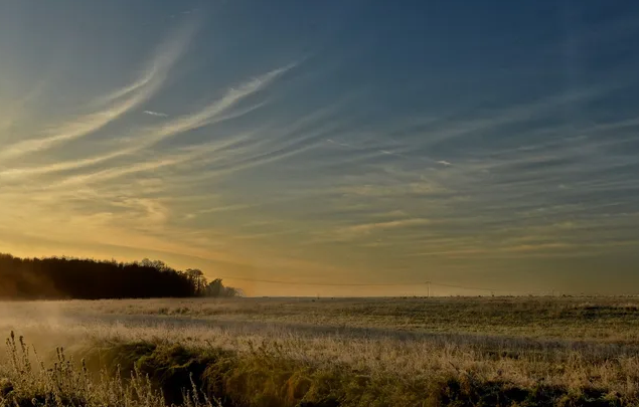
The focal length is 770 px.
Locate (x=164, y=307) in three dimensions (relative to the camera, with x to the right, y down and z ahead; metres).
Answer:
(-10.07, 6.73, 48.61)

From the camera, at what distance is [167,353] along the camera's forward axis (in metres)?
16.4

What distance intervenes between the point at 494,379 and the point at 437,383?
3.49 feet

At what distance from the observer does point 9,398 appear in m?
11.3

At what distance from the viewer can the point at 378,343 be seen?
2038cm

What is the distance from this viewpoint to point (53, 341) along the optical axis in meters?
20.3

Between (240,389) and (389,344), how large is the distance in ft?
21.8

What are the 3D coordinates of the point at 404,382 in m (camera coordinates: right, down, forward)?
(1.31, 2.87, 12.52)

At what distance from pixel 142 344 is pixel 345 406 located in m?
7.14

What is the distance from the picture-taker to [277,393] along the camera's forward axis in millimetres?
13437

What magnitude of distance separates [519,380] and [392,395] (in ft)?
6.84

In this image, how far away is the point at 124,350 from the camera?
1709cm

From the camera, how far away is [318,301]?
55348 mm

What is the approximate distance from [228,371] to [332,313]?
1108 inches

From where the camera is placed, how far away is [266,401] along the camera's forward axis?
13.4 meters

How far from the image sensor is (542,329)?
3008 cm

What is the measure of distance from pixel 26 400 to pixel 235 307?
4065cm

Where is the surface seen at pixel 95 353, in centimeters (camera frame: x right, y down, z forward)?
(-523, 351, 1732)
